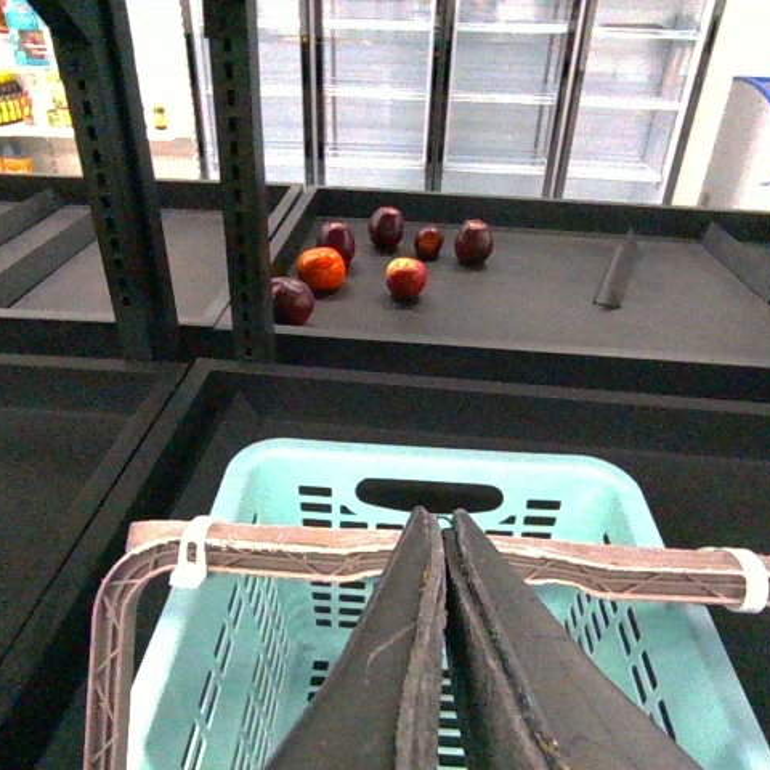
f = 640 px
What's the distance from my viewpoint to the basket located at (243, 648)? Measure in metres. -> approximately 0.401 m
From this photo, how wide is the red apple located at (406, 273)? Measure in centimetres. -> approximately 7.4 cm
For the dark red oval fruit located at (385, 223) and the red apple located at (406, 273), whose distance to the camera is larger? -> the dark red oval fruit
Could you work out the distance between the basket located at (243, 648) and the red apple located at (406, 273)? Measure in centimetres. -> approximately 87.0 cm
